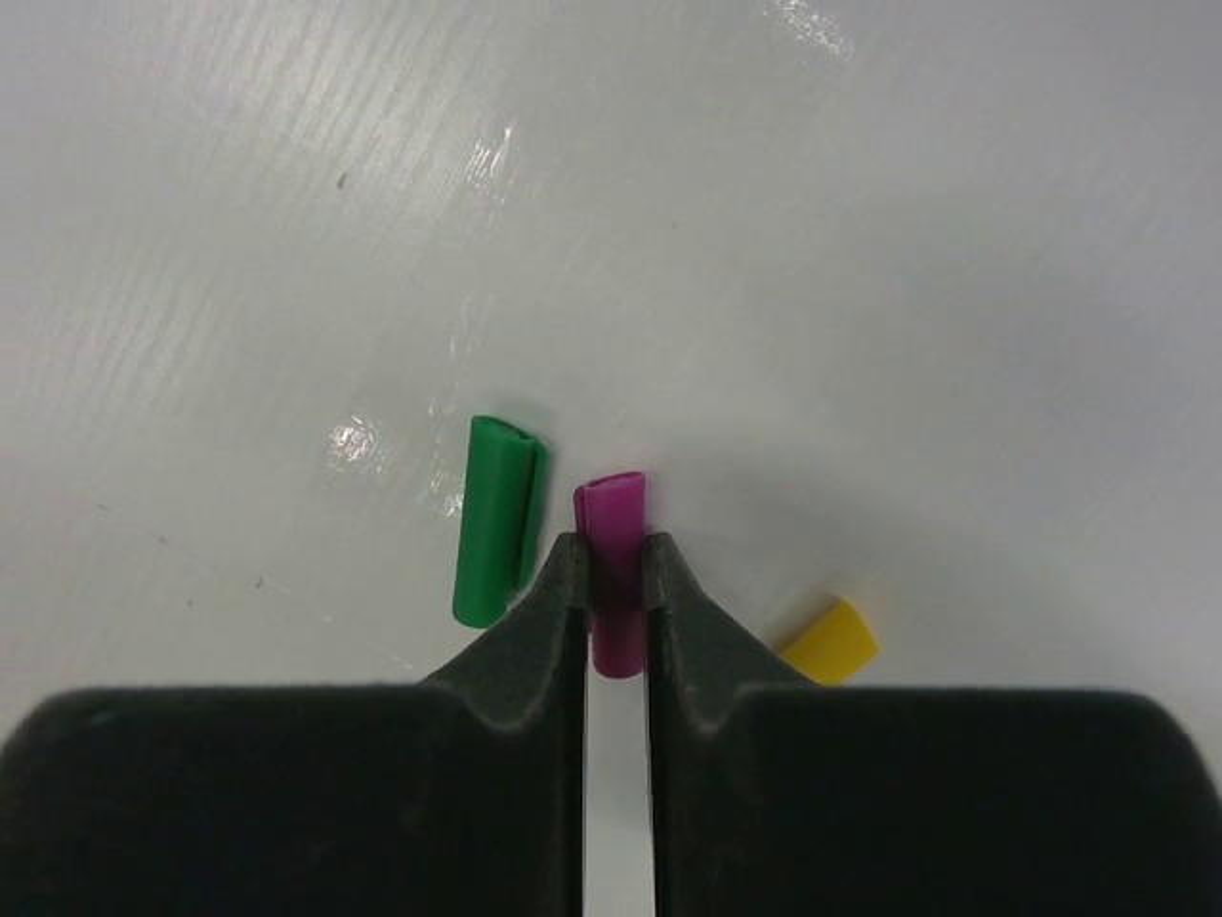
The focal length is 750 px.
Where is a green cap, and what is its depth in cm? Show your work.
Location: (506, 459)
Opposite edges: (463, 520), (539, 527)
Size in the image = sqrt((539 - 463)^2 + (527 - 520)^2) = 76 px
Physical size ≈ 1.5 cm
Distance = focal length * physical size / size in the image = 750 * 1.5 / 76 = 14.8 cm
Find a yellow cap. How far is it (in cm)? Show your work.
Location: (837, 644)
Opposite edges: (813, 627), (853, 671)
Size in the image = sqrt((853 - 813)^2 + (671 - 627)^2) = 59 px
Physical size ≈ 1.1 cm
Distance = focal length * physical size / size in the image = 750 * 1.1 / 59 = 14.0 cm
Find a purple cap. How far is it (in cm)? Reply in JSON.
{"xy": [608, 505], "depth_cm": 14.0}
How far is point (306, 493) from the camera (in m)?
0.150
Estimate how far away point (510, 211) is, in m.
0.133
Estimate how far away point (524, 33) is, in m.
0.124
